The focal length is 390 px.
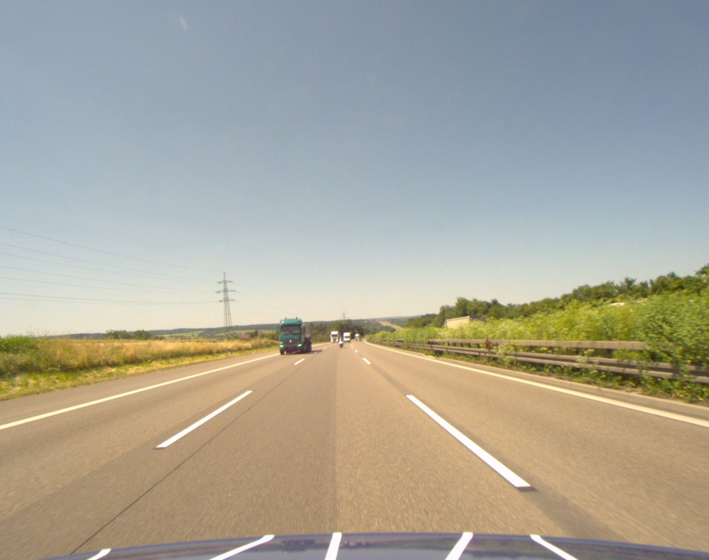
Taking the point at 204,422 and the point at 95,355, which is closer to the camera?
the point at 204,422

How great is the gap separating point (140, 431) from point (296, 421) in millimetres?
2976

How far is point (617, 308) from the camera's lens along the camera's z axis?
1104 cm

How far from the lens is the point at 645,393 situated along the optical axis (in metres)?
7.95

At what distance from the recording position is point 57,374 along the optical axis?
680 inches

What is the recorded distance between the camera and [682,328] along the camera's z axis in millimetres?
7420

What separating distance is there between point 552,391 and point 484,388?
1.75 metres

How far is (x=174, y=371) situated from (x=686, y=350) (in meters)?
21.8

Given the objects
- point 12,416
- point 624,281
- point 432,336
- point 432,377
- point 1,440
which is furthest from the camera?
point 624,281

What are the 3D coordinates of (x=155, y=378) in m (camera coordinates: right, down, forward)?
(-9.58, 4.72, 17.59)

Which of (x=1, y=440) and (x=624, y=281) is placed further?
(x=624, y=281)

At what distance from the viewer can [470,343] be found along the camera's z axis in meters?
19.8

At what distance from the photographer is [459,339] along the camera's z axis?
76.9 feet

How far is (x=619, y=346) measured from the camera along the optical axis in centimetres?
944

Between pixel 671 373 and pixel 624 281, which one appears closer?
pixel 671 373

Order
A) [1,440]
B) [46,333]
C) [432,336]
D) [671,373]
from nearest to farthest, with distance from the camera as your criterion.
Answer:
1. [1,440]
2. [671,373]
3. [46,333]
4. [432,336]

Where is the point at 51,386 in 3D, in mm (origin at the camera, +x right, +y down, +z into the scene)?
(-13221, 4619, 15729)

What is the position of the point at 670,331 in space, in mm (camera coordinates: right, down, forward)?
(6112, 1046, 7720)

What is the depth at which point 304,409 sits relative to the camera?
853 cm

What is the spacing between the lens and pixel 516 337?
609 inches

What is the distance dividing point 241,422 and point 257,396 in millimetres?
3579

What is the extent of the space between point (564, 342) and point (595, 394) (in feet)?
10.1

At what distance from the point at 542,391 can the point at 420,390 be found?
3.23m
